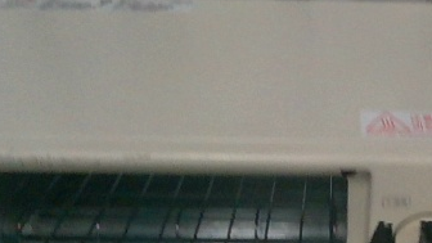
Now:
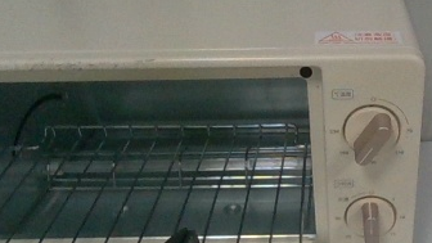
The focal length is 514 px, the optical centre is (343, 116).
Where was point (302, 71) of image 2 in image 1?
[345, 172]
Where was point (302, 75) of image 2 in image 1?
[344, 174]
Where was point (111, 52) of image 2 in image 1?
[91, 137]
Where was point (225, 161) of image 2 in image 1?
[230, 223]
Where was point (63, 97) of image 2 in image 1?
hidden
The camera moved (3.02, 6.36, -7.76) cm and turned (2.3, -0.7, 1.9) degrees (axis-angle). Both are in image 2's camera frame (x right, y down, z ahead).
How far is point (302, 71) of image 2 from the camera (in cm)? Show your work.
Match in image 1: (345, 172)
Lens distortion: small
Corrected for the turn = (345, 172) rotated by (-2.3, 0.7, -1.9) degrees = (354, 193)
Parallax in y = 193 - 71 = 122 px
Pixels from centre = 193 - 116 = 77 px
Depth = (focal length · move down - pixels from centre · move ahead) / parallax = (514 · 6.36 - 77 · (-7.76)) / 122 = (3269.04 - (-597.52)) / 122 = 3866.56 / 122 = 31.7 cm
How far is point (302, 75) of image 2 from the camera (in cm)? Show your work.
Match in image 1: (344, 174)
Lens distortion: small
Corrected for the turn = (344, 174) rotated by (-2.3, 0.7, -1.9) degrees = (353, 195)
Parallax in y = 195 - 75 = 120 px
Pixels from centre = 195 - 116 = 79 px
Depth = (focal length · move down - pixels from centre · move ahead) / parallax = (514 · 6.36 - 79 · (-7.76)) / 120 = (3269.04 - (-613.04)) / 120 = 3882.08 / 120 = 32.4 cm
